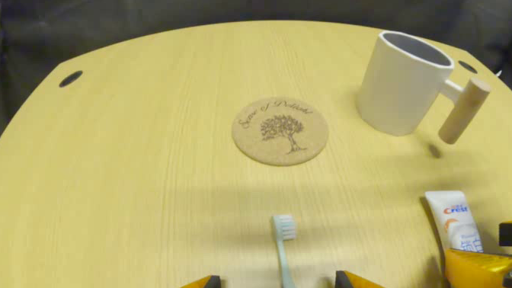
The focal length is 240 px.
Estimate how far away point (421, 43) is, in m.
0.165
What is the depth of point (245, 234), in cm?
15.2
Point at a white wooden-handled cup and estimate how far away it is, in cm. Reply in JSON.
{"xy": [410, 68], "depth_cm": 14.3}
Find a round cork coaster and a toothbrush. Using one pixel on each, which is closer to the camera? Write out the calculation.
Round cork coaster: pixel (278, 125), depth ≈ 19.8 cm
Toothbrush: pixel (285, 225), depth ≈ 15.5 cm
Compare the depths: 15.5 < 19.8
Closer to the camera: toothbrush
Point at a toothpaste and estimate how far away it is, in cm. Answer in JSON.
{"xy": [447, 201], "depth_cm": 15.5}
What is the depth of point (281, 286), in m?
0.135
